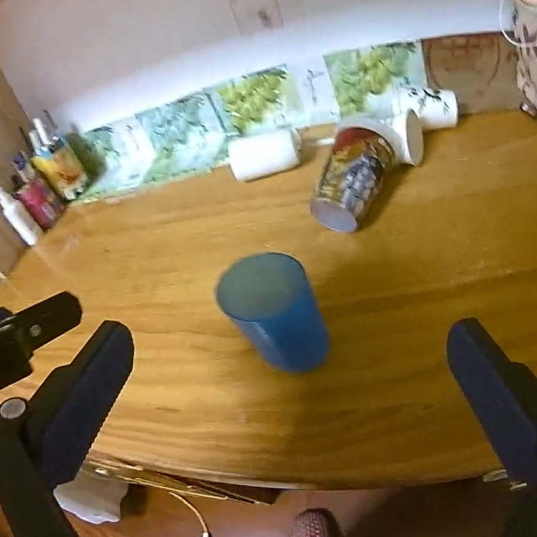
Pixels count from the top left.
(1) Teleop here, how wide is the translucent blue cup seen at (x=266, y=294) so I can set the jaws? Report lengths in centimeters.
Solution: Approx. 6.0 centimeters.
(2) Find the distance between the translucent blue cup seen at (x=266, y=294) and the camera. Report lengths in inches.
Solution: Approx. 10.5 inches.
